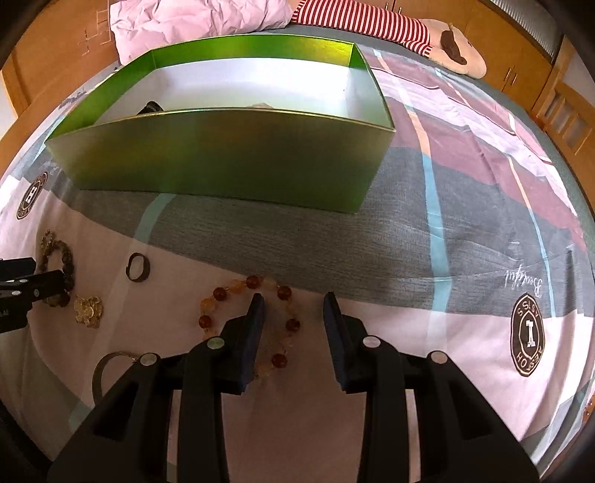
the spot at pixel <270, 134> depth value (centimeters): 10.4
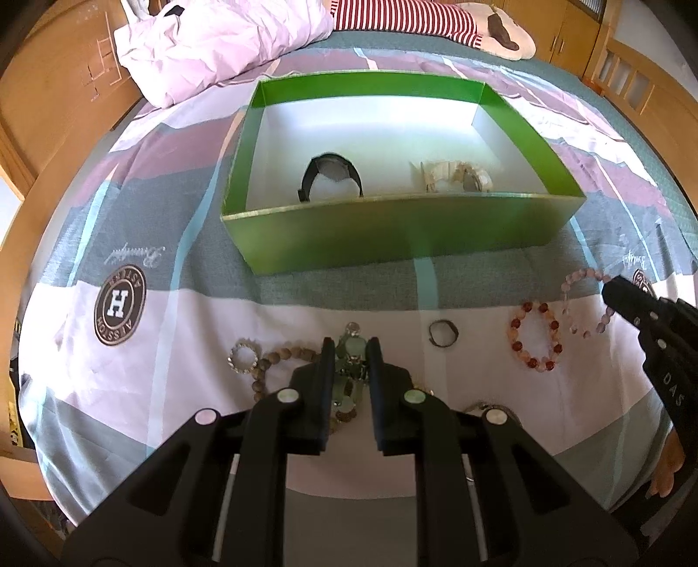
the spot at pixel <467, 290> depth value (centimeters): 19.4
